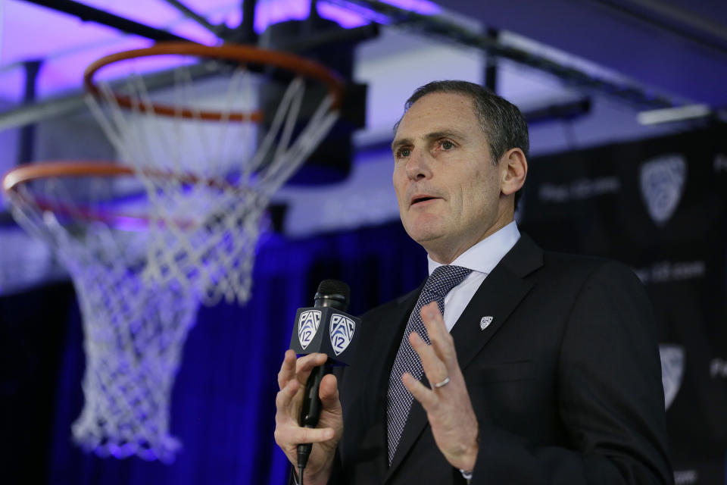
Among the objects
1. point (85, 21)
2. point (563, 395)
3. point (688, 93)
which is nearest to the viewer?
point (563, 395)

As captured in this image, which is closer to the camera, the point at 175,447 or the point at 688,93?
the point at 688,93

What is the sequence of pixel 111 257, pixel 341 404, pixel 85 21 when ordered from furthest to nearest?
pixel 111 257
pixel 85 21
pixel 341 404

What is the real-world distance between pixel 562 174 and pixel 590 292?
7.11m

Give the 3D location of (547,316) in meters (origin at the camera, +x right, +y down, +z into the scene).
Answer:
(0.32, 0.13, 3.19)

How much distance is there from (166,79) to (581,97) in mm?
2588

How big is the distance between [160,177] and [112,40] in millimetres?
4264

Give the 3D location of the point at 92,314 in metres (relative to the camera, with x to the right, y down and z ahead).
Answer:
(-1.71, 0.46, 11.55)

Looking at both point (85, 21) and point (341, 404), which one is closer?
point (341, 404)

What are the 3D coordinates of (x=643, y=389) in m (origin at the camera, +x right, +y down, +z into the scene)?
(0.45, 0.24, 2.96)

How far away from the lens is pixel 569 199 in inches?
400

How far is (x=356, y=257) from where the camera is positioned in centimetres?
1512

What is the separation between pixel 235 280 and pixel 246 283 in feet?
0.41

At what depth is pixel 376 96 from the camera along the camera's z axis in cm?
1341

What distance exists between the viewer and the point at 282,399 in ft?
10.2

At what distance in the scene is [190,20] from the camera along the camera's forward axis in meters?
12.1

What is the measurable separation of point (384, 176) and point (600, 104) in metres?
2.77

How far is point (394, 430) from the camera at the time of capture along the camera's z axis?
3.32 metres

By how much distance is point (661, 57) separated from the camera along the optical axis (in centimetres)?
760

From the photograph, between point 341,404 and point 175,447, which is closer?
point 341,404

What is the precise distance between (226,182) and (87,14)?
2.87 meters

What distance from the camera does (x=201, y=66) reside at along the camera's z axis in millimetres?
10803

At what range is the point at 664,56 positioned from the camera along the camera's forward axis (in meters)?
7.55
